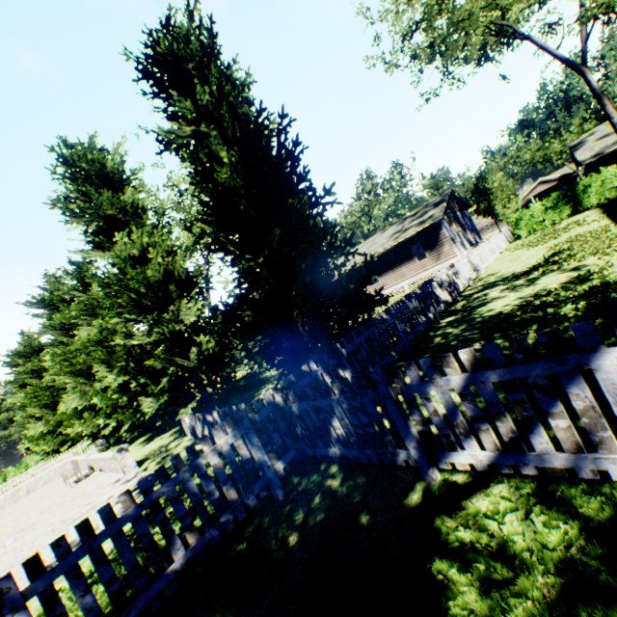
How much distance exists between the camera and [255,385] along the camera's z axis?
698 inches

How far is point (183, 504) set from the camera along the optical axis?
380cm

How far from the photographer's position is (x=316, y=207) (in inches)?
364

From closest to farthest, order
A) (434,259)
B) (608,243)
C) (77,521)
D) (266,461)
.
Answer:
(266,461)
(77,521)
(608,243)
(434,259)

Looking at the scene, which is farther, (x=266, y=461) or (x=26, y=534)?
(x=26, y=534)

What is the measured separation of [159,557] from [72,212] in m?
13.1

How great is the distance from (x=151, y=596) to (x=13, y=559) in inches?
332

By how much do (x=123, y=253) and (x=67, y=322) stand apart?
10311 mm

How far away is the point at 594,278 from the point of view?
7.14m

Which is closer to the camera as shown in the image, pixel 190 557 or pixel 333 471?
pixel 190 557

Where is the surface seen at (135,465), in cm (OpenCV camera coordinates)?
(-642, 581, 1145)

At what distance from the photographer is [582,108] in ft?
256

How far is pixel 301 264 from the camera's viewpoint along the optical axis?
850 cm

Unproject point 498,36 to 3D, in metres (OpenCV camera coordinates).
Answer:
(12.27, -17.55, 19.88)

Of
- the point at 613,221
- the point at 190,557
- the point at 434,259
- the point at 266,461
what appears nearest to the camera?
the point at 190,557

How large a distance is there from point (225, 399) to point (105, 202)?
11669mm

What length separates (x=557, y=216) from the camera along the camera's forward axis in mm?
21406

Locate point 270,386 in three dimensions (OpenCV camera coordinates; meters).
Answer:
(-1.85, 3.76, 14.96)

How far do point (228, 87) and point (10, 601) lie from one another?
1055cm

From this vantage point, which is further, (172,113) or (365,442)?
(172,113)

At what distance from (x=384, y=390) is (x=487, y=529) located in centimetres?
142

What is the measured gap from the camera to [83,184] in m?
12.9

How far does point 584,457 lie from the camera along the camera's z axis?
7.79 feet
